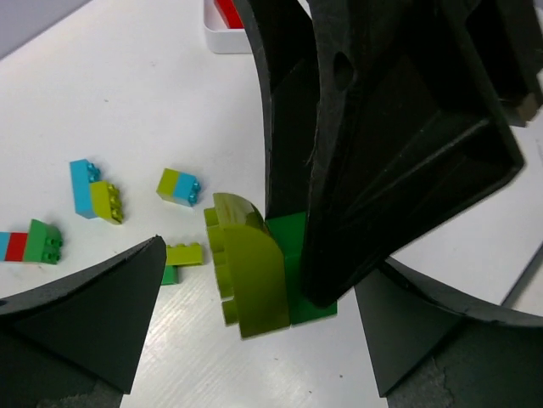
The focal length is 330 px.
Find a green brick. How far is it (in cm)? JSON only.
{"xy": [44, 242], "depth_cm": 36.0}
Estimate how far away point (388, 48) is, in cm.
7.7
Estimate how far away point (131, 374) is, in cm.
11.7
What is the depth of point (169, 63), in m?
0.462
